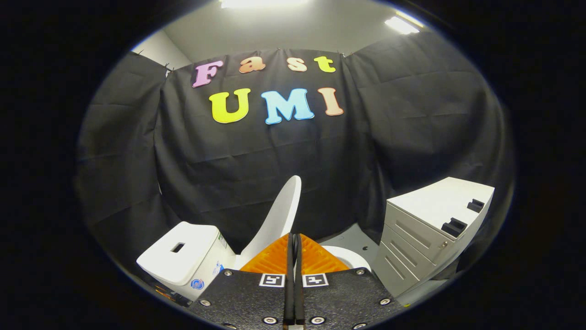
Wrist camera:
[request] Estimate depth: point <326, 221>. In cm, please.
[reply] 119.3 cm
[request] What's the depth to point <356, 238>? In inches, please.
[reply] 43.9 in
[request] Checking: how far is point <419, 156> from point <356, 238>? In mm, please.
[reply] 913 mm
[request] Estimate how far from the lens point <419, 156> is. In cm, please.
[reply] 76.2 cm
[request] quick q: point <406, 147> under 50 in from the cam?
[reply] Yes
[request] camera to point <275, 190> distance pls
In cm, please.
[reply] 104.5 cm
